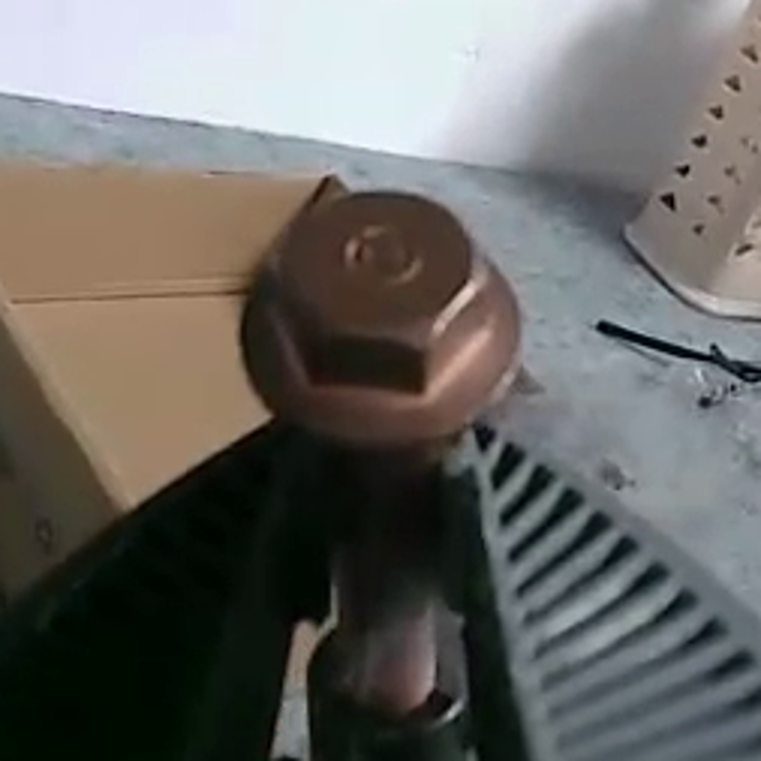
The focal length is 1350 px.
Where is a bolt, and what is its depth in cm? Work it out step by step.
Location: (377, 320)
Edge pixels: (341, 444), (428, 200)
Size in pixels = √((428 - 341)² + (444 - 200)²) = 259 px
Real size ≈ 2.2 cm
Depth = focal length · real size / size in pixels = 1350 · 2.2 / 259 = 11.5 cm
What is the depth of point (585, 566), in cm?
10.6
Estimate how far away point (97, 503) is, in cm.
26.8
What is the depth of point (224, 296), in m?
0.44
